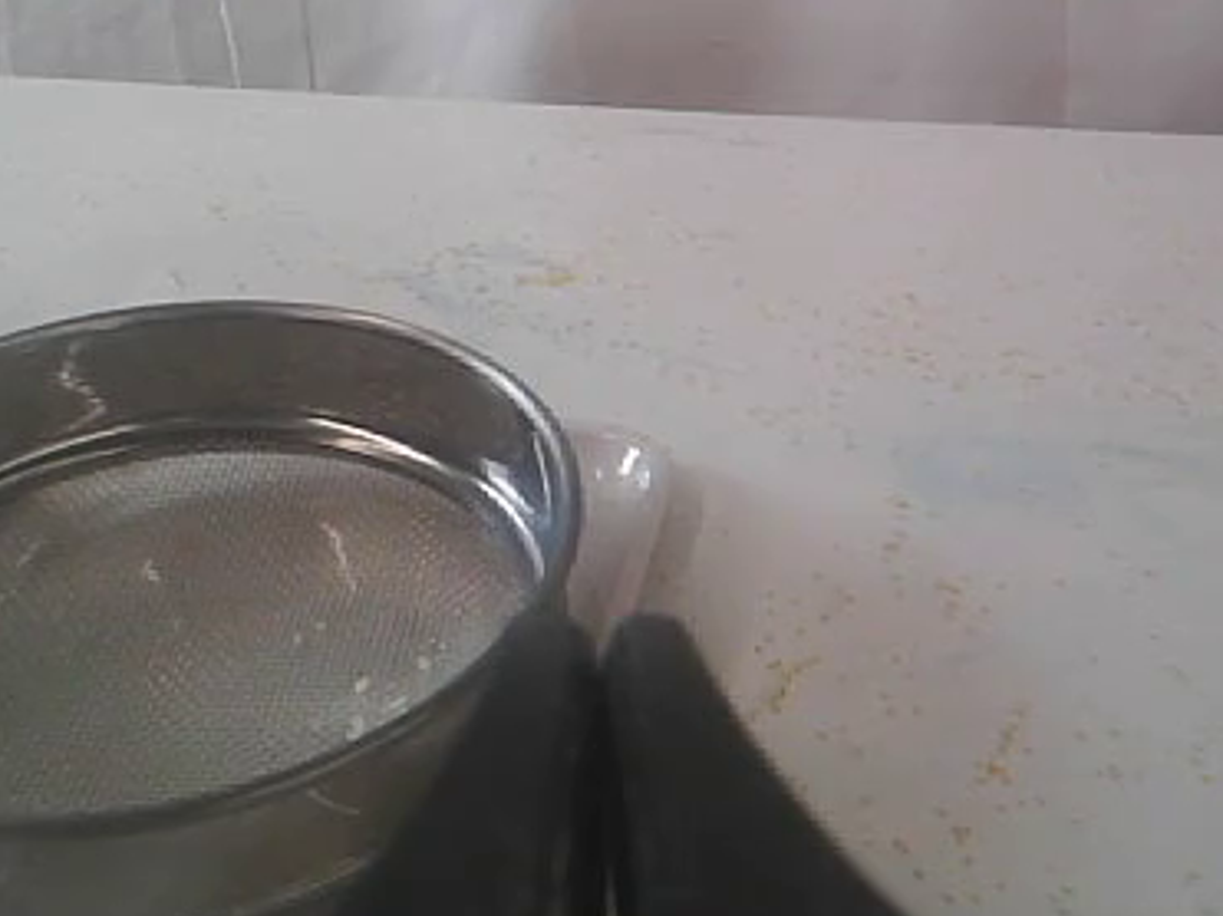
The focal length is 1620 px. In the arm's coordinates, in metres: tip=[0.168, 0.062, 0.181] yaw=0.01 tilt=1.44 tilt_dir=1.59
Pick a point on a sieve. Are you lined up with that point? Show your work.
Sieve: pixel (113, 855)
Where the gripper would land if it went straight down: below the picture
Gap right in the picture ≈ -0.091 m
Gap up in the picture ≈ 0.133 m
Picture right, in the arm's axes = (cos(yaw), sin(yaw)) = (cos(0.01), sin(0.01)) = (1.000, 0.010)
Picture up, in the arm's axes = (-sin(yaw), cos(yaw)) = (-0.010, 1.000)
Move = gap right × picture right + gap up × picture up = -0.091 × (1.000, 0.010) + 0.133 × (-0.010, 1.000) = (-0.092, 0.132) m
Target = tip + move = (0.168, 0.062) + (-0.092, 0.132) = (0.076, 0.194) m
Length of the move = √((-0.092)² + 0.132²) = 0.161 m
Lined up (within 0.02 m)? 0.161 ≥ 0.02, so no
